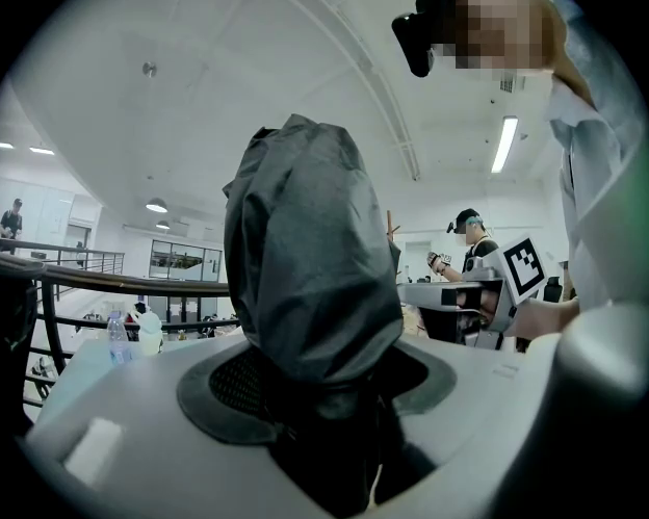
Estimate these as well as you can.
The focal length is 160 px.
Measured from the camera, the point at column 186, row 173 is 10.1ft away.
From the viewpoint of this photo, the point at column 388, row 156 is 9.7ft away.
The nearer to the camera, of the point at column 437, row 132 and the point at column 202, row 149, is the point at column 437, row 132.
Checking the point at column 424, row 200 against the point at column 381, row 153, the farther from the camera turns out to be the point at column 424, row 200.
